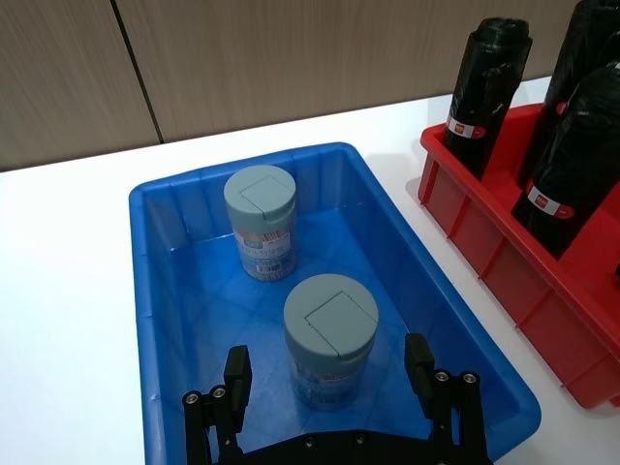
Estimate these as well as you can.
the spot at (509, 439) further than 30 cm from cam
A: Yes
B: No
B
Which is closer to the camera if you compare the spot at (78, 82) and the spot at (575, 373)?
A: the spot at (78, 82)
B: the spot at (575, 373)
B
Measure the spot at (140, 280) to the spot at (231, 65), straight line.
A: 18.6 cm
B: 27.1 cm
B
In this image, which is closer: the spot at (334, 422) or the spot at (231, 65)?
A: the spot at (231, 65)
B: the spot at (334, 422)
B
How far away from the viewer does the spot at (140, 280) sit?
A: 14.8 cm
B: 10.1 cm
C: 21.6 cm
C
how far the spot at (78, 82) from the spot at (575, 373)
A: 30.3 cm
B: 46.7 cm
B
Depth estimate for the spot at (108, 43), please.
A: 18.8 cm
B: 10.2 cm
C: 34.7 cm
C
